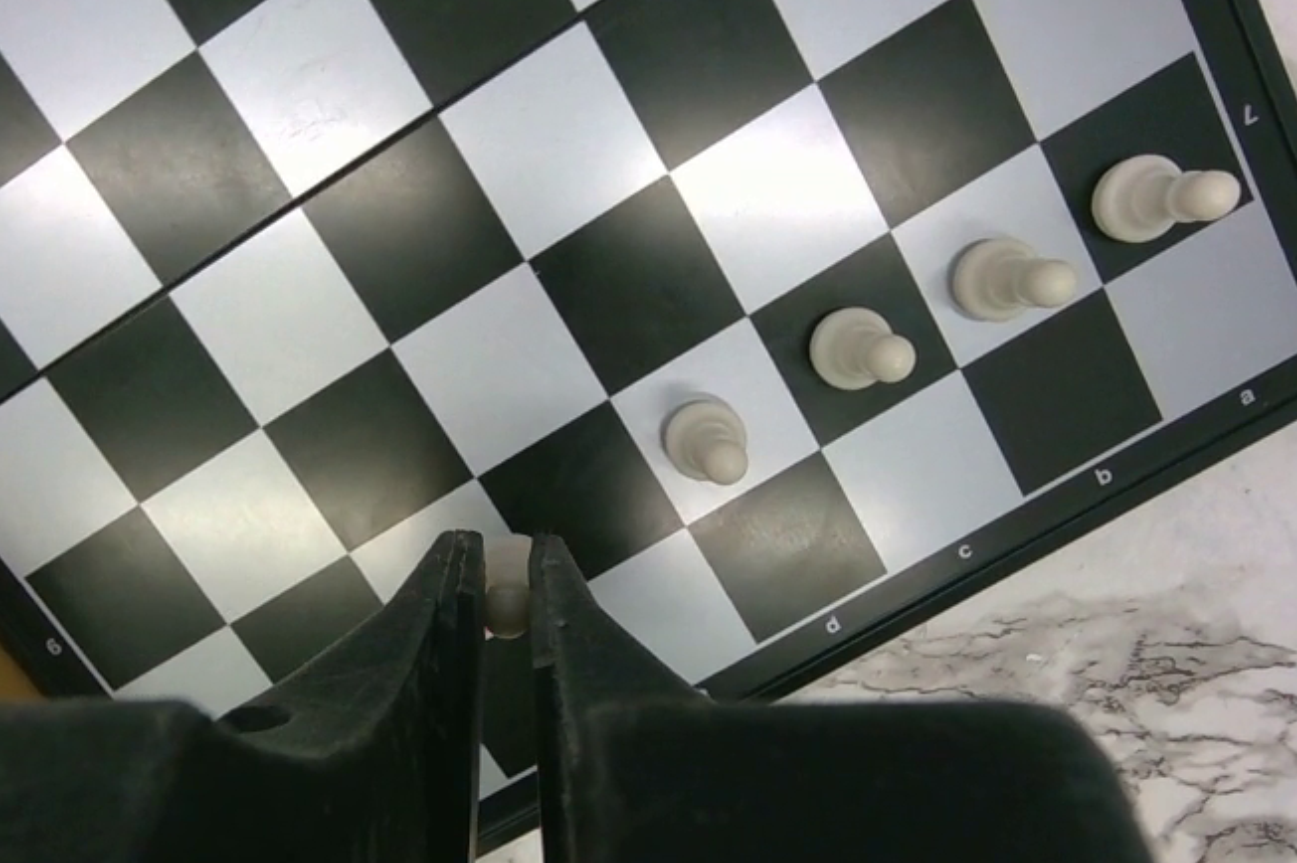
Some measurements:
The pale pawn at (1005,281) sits 15.6 centimeters from the camera.
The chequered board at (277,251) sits 16.6 centimeters from the camera.
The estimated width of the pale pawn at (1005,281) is 1.5 centimeters.
